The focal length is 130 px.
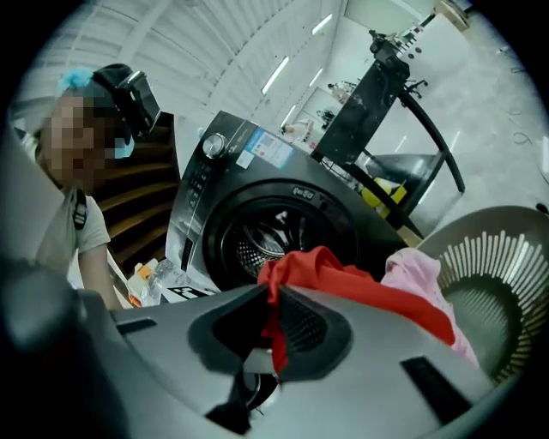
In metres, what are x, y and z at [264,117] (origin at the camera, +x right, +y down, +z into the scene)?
(-0.425, -3.405, 3.616)

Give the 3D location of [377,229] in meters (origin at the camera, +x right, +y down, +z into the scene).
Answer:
(0.299, 0.029, 0.332)

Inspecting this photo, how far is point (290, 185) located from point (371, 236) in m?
0.286

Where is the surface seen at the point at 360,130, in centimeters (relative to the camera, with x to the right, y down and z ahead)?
(29.3, -31.4, 35.6)

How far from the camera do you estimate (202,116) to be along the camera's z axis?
152.6 centimetres

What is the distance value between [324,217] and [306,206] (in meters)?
0.058

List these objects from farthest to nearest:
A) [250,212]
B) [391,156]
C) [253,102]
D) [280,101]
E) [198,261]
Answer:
[280,101]
[253,102]
[391,156]
[198,261]
[250,212]

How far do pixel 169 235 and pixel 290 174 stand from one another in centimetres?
46.4

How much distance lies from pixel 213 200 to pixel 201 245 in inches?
6.20

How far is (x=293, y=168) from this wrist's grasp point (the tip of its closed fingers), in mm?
263

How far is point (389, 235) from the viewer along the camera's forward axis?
337 millimetres

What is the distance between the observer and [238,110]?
97.26 inches

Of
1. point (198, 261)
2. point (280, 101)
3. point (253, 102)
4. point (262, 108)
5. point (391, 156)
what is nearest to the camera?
point (198, 261)

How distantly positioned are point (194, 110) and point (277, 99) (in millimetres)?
3247

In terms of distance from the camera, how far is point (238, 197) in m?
0.330

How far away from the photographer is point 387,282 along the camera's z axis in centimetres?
19.0

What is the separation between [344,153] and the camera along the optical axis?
1.314 ft

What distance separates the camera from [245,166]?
30.1 centimetres

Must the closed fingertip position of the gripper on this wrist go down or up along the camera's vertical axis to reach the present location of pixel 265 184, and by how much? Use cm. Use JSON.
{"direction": "up", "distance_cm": 14.0}

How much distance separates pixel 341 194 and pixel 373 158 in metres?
1.056

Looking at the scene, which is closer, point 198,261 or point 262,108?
point 198,261

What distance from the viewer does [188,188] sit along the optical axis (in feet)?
1.071

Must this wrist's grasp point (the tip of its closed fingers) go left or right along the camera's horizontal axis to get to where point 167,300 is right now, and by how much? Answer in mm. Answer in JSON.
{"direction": "left", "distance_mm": 126}

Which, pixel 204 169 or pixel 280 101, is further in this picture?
pixel 280 101

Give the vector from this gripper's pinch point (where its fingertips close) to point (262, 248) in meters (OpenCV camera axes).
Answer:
(-0.098, 0.142, 0.756)

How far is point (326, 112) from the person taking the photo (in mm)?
4007

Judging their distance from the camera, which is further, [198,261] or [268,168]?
[198,261]
